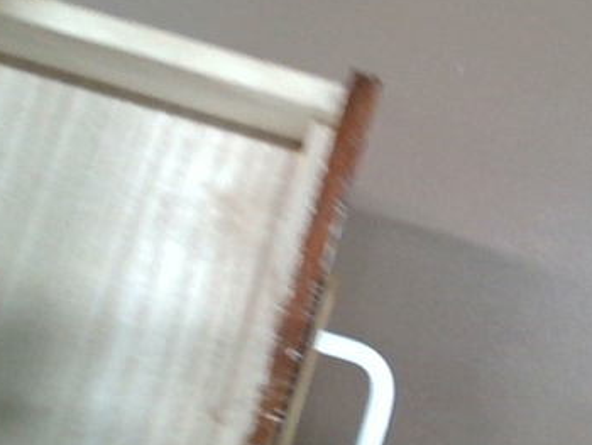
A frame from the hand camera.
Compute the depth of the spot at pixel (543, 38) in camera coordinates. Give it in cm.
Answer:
In camera coordinates, the spot at pixel (543, 38) has a depth of 37.8 centimeters.
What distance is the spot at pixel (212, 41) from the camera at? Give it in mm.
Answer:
The spot at pixel (212, 41) lies at roughly 401 millimeters from the camera.
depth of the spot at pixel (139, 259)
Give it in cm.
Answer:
The spot at pixel (139, 259) lies at roughly 22.7 centimeters from the camera.
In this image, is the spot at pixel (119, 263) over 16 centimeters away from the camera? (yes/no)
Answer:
Yes
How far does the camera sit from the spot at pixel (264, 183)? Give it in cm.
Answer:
The distance from the camera to the spot at pixel (264, 183) is 22.5 centimeters.
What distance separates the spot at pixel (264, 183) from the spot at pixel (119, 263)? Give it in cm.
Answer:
The spot at pixel (264, 183) and the spot at pixel (119, 263) are 5.5 centimeters apart.
